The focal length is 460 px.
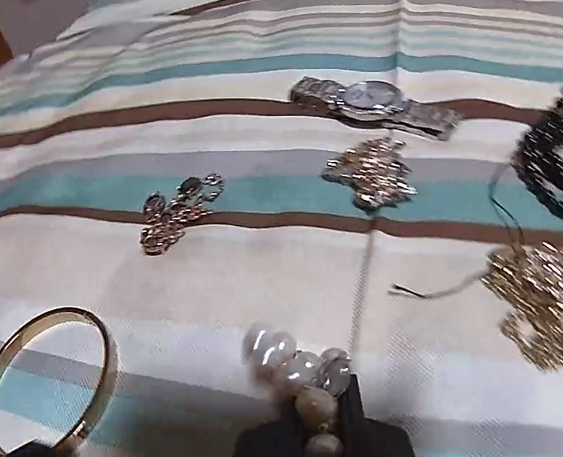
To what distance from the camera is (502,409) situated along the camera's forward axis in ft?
0.345

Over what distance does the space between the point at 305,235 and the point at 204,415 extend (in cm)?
7.4

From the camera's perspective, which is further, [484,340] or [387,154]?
[387,154]

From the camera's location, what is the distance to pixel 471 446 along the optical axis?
0.100 metres

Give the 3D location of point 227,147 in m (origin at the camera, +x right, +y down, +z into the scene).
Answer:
(-0.026, -0.039, 0.218)

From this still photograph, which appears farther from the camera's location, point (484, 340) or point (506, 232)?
point (506, 232)

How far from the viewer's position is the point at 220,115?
0.242 m

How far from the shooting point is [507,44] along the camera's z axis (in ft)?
0.820

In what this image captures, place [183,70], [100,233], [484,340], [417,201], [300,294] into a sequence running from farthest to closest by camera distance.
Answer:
[183,70]
[100,233]
[417,201]
[300,294]
[484,340]

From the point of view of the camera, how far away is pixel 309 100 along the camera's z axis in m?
0.235

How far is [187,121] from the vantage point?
0.801 ft

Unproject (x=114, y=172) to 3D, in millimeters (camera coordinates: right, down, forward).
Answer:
(-86, -30, 224)

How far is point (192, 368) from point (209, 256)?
1.83 inches

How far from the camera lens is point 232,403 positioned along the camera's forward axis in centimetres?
12.3

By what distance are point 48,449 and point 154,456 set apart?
0.031 meters

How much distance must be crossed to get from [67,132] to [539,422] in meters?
0.297

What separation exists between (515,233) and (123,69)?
30.0 cm

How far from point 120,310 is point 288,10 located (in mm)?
285

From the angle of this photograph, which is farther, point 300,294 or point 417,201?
point 417,201

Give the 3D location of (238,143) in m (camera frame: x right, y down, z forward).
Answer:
(-0.021, -0.042, 0.219)

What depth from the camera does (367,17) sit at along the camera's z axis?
303 mm

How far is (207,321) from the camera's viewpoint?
14.6cm

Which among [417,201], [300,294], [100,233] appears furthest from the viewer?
[100,233]
